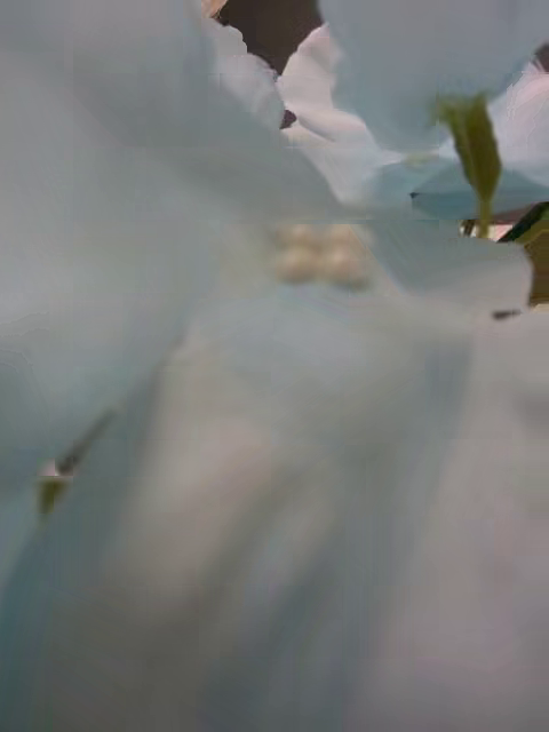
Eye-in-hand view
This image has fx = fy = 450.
[request] How far from the camera would you say the surface at x=285, y=8 is?
[reply] ~1.99 m
